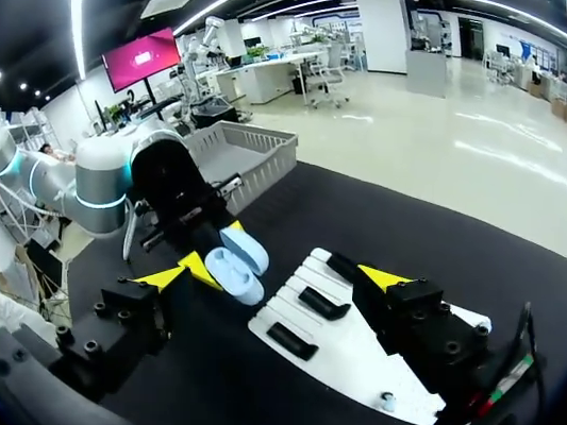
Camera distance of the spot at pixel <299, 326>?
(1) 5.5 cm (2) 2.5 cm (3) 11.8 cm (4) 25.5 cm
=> (4) 25.5 cm
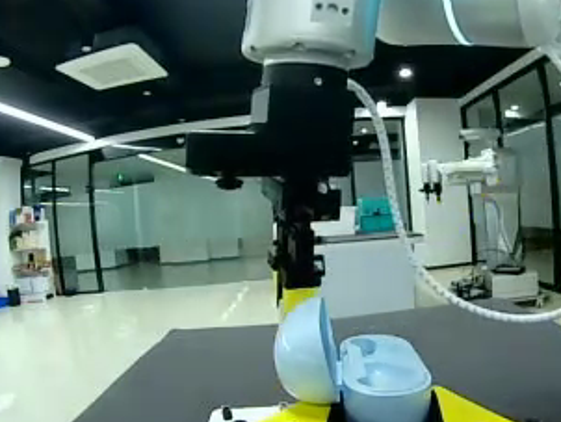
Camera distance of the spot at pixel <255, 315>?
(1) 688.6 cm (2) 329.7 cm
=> (2) 329.7 cm
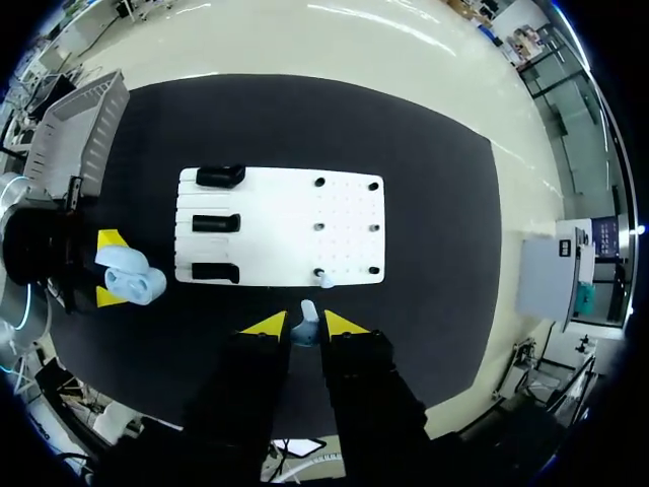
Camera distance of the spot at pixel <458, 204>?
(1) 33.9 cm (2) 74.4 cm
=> (1) 33.9 cm
